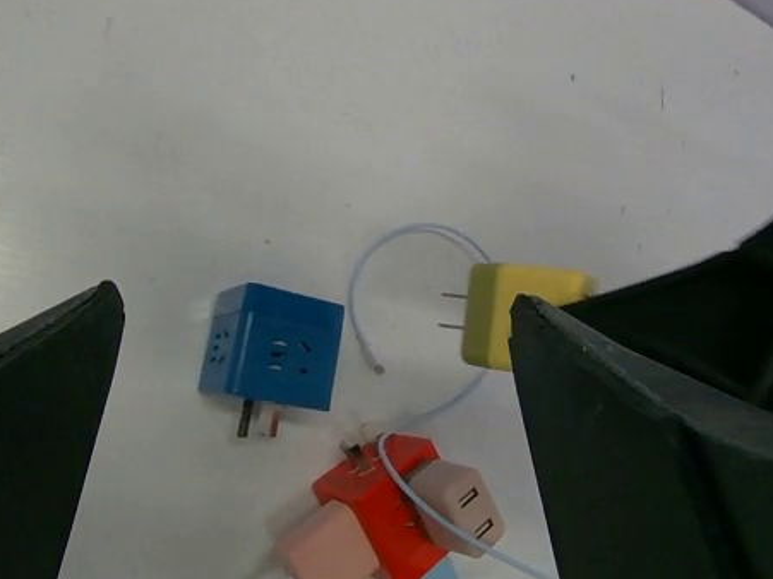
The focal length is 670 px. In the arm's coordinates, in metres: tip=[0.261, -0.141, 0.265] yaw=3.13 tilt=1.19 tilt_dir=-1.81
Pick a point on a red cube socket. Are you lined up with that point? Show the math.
Red cube socket: pixel (357, 483)
Going straight down, the gripper lands at: (101, 357)
Gap right in the image ≈ 0.137 m
Gap up in the image ≈ -0.065 m
Image right, in the arm's axes = (cos(yaw), sin(yaw)) = (cos(3.13), sin(3.13)) = (-1.000, 0.012)
Image up, in the arm's axes = (-sin(yaw), cos(yaw)) = (-0.012, -1.000)
Move = gap right × image right + gap up × image up = 0.137 × (-1.000, 0.012) + (-0.065) × (-0.012, -1.000) = (-0.136, 0.067) m
New position = tip + move = (0.261, -0.141) + (-0.136, 0.067) = (0.125, -0.074) m
Distance to move = √((-0.136)² + 0.067²) = 0.152 m
Lined up (within 0.02 m)? 0.152 ≥ 0.02, so no
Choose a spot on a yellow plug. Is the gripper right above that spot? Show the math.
Yellow plug: pixel (499, 283)
Going straight down, the gripper lands at: (101, 357)
Gap right in the image ≈ 0.116 m
Gap up in the image ≈ 0.025 m
Image right, in the arm's axes = (cos(yaw), sin(yaw)) = (cos(3.13), sin(3.13)) = (-1.000, 0.012)
Image up, in the arm's axes = (-sin(yaw), cos(yaw)) = (-0.012, -1.000)
Move = gap right × image right + gap up × image up = 0.116 × (-1.000, 0.012) + 0.025 × (-0.012, -1.000) = (-0.116, -0.024) m
New position = tip + move = (0.261, -0.141) + (-0.116, -0.024) = (0.145, -0.165) m
Distance to move = √((-0.116)² + (-0.024)²) = 0.118 m
Lined up (within 0.02 m)? 0.118 ≥ 0.02, so no
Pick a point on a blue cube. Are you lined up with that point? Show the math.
Blue cube: pixel (273, 338)
Going straight down, the gripper lands at: (101, 357)
Gap right in the image ≈ 0.075 m
Gap up in the image ≈ 0.011 m
Image right, in the arm's axes = (cos(yaw), sin(yaw)) = (cos(3.13), sin(3.13)) = (-1.000, 0.012)
Image up, in the arm's axes = (-sin(yaw), cos(yaw)) = (-0.012, -1.000)
Move = gap right × image right + gap up × image up = 0.075 × (-1.000, 0.012) + 0.011 × (-0.012, -1.000) = (-0.075, -0.010) m
New position = tip + move = (0.261, -0.141) + (-0.075, -0.010) = (0.186, -0.151) m
Distance to move = √((-0.075)² + (-0.010)²) = 0.076 m
Lined up (within 0.02 m)? 0.076 ≥ 0.02, so no
